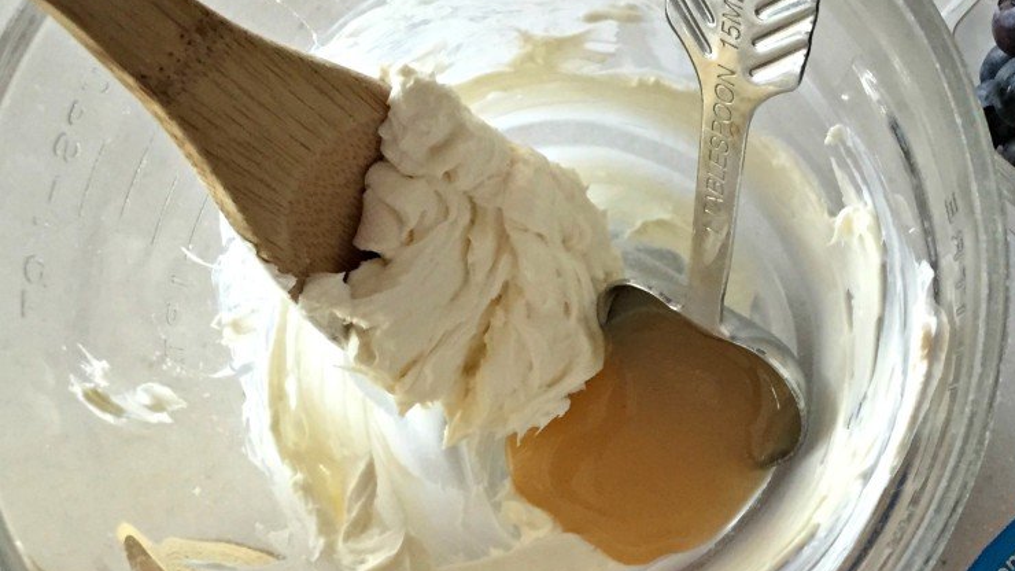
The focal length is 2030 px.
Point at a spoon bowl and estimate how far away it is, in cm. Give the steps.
Pixel: (745, 341)
Opposite edges: (619, 282), (807, 422)
Span in the image = √((807 − 619)² + (422 − 282)²) = 234 px
Actual span ≈ 4.3 cm
Depth = focal length × actual span ÷ span in the image = 2030 × 4.3 ÷ 234 = 37.3 cm
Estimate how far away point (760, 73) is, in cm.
30.4
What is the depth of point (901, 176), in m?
0.333
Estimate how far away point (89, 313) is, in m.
0.332
